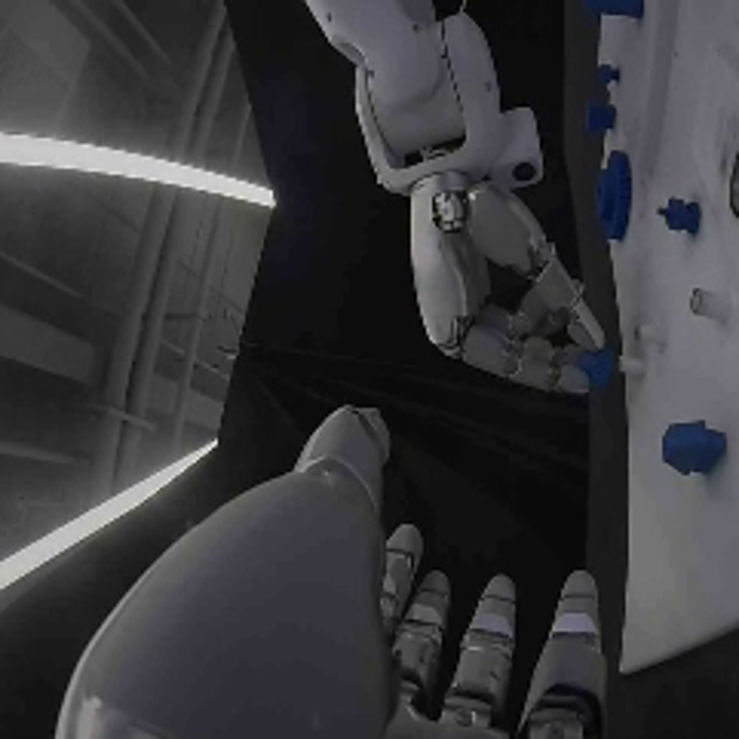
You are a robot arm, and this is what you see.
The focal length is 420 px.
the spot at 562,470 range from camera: 95.6 centimeters.
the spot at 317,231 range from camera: 138.0 centimeters.
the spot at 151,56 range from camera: 208.2 centimeters.
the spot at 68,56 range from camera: 168.9 centimeters.
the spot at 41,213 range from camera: 167.2 centimeters.
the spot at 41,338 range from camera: 157.9 centimeters.
